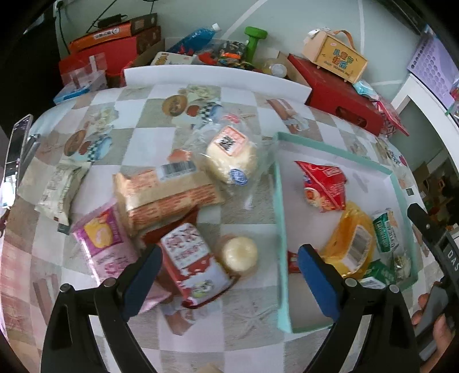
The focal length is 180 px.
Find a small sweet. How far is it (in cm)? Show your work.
Location: (239, 253)
Opposite edges: (221, 255), (257, 255)
Size in pixels = 257 − 221 = 36 px
True size ≈ 2.9 cm
Depth = focal length × true size ÷ size in pixels = 180 × 2.9 ÷ 36 = 14.5 cm
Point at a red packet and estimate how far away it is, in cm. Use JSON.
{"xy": [324, 182], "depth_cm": 16.3}
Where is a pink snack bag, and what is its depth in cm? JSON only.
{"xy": [107, 246], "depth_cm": 11.4}
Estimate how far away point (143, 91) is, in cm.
24.2
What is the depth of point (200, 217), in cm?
17.8
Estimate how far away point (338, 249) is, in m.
0.141
